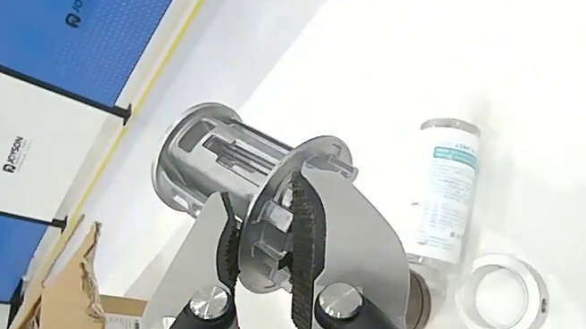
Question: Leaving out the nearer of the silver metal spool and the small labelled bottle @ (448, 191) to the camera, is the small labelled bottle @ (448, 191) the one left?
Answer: Yes.

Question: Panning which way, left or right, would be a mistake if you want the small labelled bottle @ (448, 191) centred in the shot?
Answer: Left.

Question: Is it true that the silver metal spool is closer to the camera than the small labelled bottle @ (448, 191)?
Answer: Yes.

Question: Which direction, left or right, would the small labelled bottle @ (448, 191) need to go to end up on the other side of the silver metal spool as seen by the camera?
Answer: Left.

